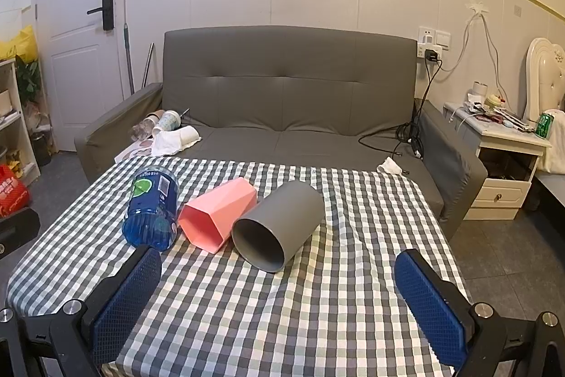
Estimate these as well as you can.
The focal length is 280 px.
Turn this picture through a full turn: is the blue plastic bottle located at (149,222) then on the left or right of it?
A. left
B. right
A
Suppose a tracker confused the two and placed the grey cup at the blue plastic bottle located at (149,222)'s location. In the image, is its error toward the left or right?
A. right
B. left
B
